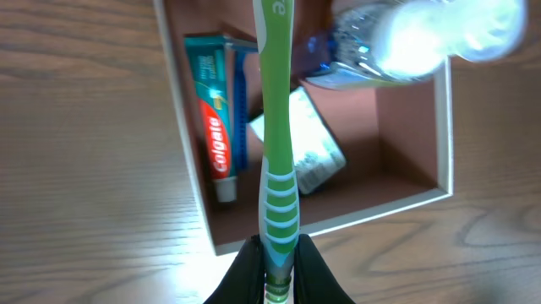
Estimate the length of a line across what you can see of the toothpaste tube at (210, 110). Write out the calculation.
Real span ≈ 13.8 cm
Endpoints: (205, 37), (216, 193)
Span in pixels = √((216 − 205)² + (193 − 37)²) = 156 px
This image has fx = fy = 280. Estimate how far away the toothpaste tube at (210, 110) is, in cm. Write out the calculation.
Distance from the camera = focal length × real span / span in pixels = 280 × 13.8 / 156 = 24.8 cm
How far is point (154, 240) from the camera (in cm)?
25.7
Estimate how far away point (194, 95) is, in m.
0.244
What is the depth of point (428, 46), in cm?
14.4
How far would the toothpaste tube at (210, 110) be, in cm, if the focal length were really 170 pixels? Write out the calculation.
Distance from the camera = focal length × real span / span in pixels = 170 × 13.8 / 156 = 15.0 cm
